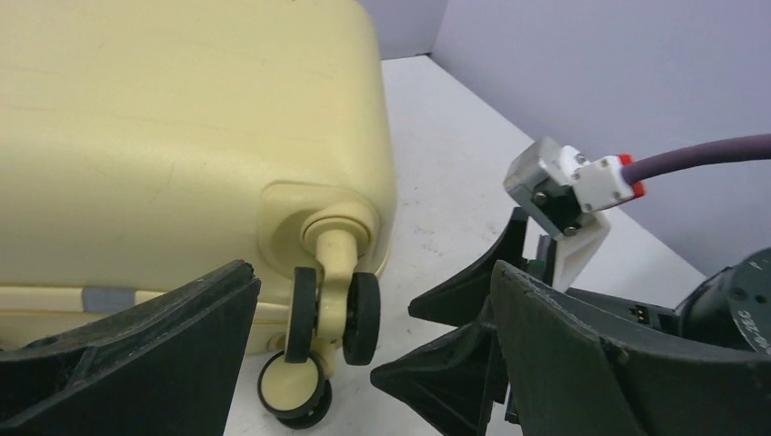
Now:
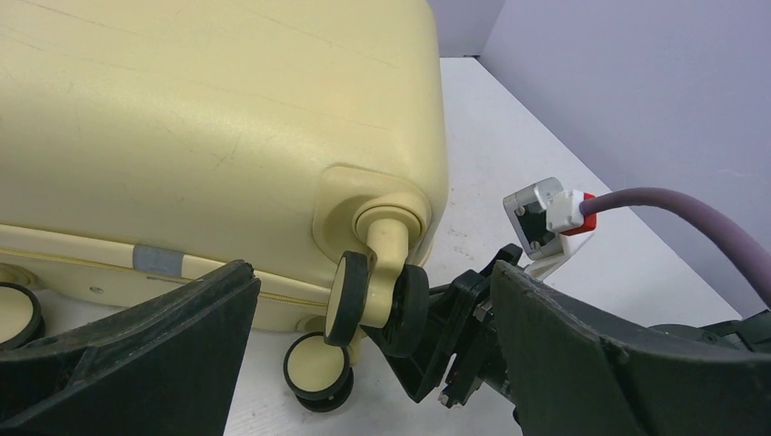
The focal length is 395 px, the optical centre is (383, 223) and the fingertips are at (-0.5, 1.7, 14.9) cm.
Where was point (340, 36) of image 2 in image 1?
[272, 53]
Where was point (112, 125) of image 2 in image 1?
[36, 170]
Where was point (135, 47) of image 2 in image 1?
[54, 87]
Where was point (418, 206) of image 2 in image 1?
[363, 214]
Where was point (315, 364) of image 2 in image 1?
[289, 382]
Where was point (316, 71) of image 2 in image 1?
[249, 91]
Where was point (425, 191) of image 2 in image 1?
[369, 198]
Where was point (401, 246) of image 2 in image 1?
[349, 256]
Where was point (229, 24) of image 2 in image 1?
[155, 53]
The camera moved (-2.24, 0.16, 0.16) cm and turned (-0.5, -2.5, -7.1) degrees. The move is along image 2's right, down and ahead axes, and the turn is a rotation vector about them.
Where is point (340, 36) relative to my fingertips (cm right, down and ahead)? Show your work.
Same point in image 1: (272, 53)
Lens distortion: small
Corrected for the turn = (272, 53) rotated by (0.5, 2.5, 7.1) degrees = (312, 39)
Parallax in x = 312 - 340 = -28 px
Pixels from centre = 312 - 383 = -71 px
Depth = (focal length × move right - pixels from centre × move ahead) / parallax = (395 × (-2.24) - (-71) × 0.16) / (-28) = (-884.8 - (-11.36)) / (-28) = -873.44 / (-28) = 31.2 cm
Right of the camera = (x - centre x) × depth / focal length = (340 - 383) × 31.2 / 395 = -3.4 cm
Down from the camera = (y - centre y) × depth / focal length = (36 - 223) × 31.2 / 395 = -14.8 cm
Offset = (right, down, depth) - fingertips = (-3.4, -14.8, 31.2) - (-0.5, 1.7, 14.9) = (-2.9, -16.5, 16.3) cm
If I closed now, would that point be between the fingertips? no
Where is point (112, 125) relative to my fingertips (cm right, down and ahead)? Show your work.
Same point in image 1: (36, 170)
Lens distortion: small
Corrected for the turn = (36, 170) rotated by (0.5, 2.5, 7.1) degrees = (74, 128)
Parallax in x = 74 - 112 = -38 px
Pixels from centre = 74 - 383 = -309 px
Depth = (focal length × move right - pixels from centre × move ahead) / parallax = (395 × (-2.24) - (-309) × 0.16) / (-38) = (-884.8 - (-49.44)) / (-38) = -835.36 / (-38) = 22.0 cm
Right of the camera ≈ -15.3 cm
Down from the camera ≈ -5.5 cm
Offset = (right, down, depth) - fingertips = (-15.3, -5.5, 22.0) - (-0.5, 1.7, 14.9) = (-14.8, -7.2, 7.1) cm
If I closed now, would that point be between the fingertips? no
